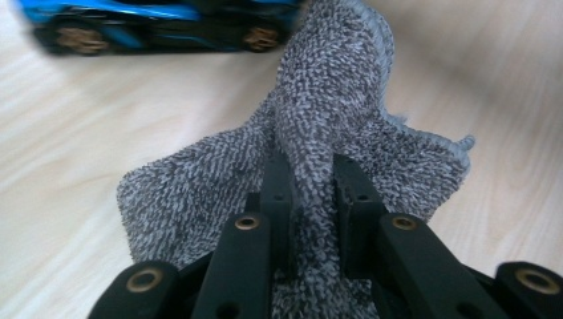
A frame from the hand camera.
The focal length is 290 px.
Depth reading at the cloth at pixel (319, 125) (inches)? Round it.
3 inches
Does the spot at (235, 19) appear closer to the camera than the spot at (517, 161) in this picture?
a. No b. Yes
b
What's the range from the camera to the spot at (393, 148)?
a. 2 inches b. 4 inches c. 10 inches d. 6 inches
b
